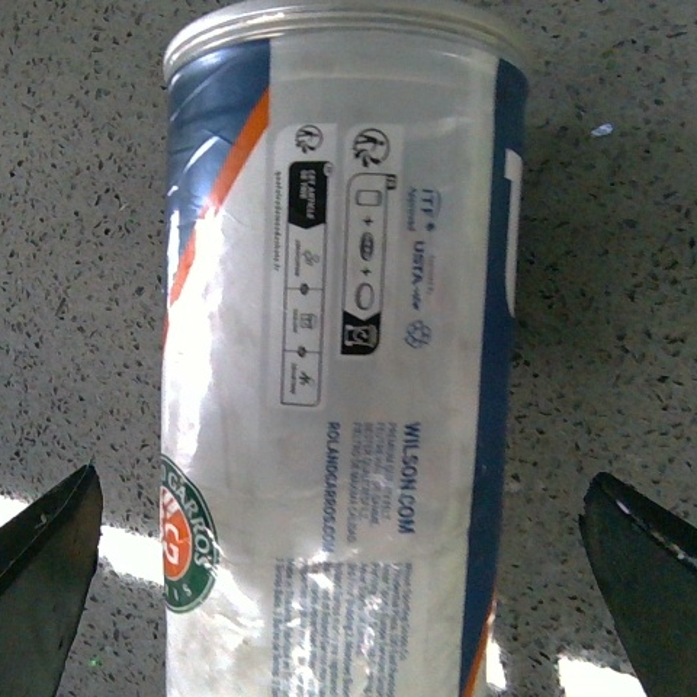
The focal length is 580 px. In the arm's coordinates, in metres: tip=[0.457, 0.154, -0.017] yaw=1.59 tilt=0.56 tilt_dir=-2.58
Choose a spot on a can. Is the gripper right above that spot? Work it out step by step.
Can: at (346, 138)
Spot straight below the gripper: (329, 485)
Error right in the picture ≈ 0.004 m
Error up in the picture ≈ 0.056 m
Picture right, in the arm's axes = (cos(yaw), sin(yaw)) = (cos(1.59), sin(1.59)) = (-0.019, 1.000)
Picture up, in the arm's axes = (-sin(yaw), cos(yaw)) = (-1.000, -0.019)
Move = error right × picture right + error up × picture up = 0.004 × (-0.019, 1.000) + 0.056 × (-1.000, -0.019) = (-0.056, 0.003) m
Target = tip + move = (0.457, 0.154) + (-0.056, 0.003) = (0.401, 0.157) m
Length of the move = √((-0.056)² + 0.003²) = 0.056 m
Lined up (within 0.02 m)? 0.056 ≥ 0.02, so no
